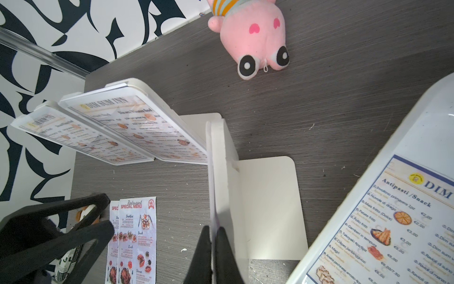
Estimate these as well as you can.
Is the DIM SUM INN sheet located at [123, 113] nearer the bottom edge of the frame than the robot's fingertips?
No.
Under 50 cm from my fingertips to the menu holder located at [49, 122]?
Yes
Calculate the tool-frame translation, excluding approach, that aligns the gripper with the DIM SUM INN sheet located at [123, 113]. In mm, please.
The sideways and vertical offset from the gripper's axis to the DIM SUM INN sheet located at [123, 113] is 121 mm left and 29 mm up.
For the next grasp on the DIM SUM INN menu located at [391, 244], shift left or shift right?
Right, that's it.
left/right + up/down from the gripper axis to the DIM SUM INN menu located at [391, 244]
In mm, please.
To line the gripper up with the DIM SUM INN menu located at [391, 244] in its own frame, it should move 216 mm right and 106 mm down.
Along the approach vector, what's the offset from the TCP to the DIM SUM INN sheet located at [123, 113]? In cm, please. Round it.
Close to 13 cm.
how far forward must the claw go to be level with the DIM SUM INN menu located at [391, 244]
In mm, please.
The DIM SUM INN menu located at [391, 244] is 65 mm ahead.
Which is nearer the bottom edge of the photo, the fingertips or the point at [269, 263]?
The point at [269, 263] is nearer the bottom of the photo than the fingertips.
